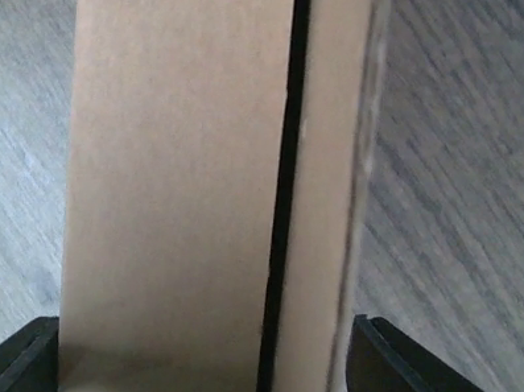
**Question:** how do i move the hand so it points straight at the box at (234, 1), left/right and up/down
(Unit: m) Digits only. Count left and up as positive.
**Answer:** [-0.003, +0.061]

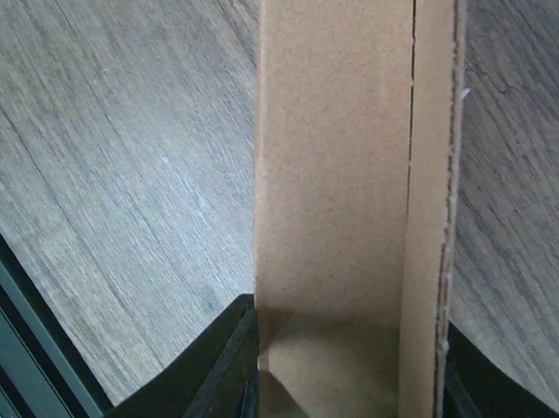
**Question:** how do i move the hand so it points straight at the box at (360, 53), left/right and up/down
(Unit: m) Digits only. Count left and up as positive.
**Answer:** [-0.005, +0.059]

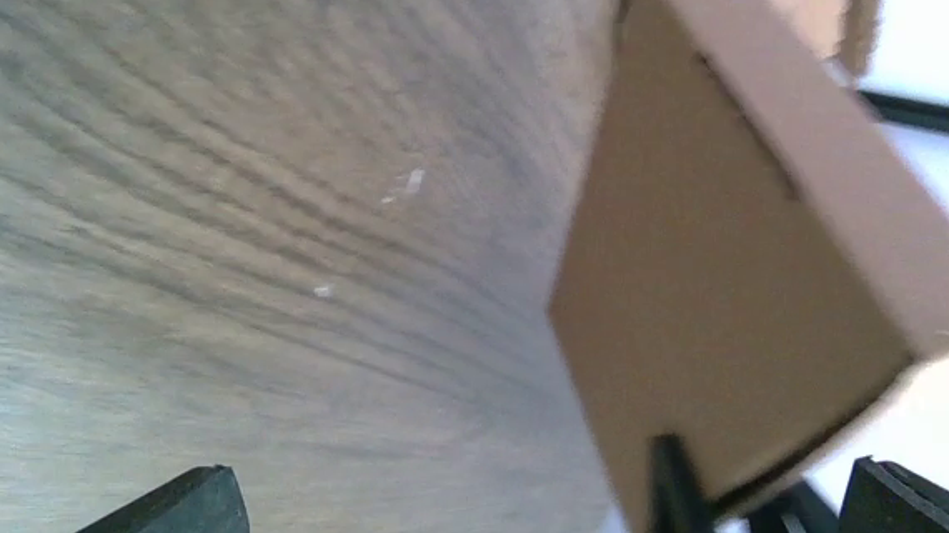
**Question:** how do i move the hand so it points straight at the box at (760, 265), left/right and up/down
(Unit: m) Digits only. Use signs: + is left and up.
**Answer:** [-0.054, +0.003]

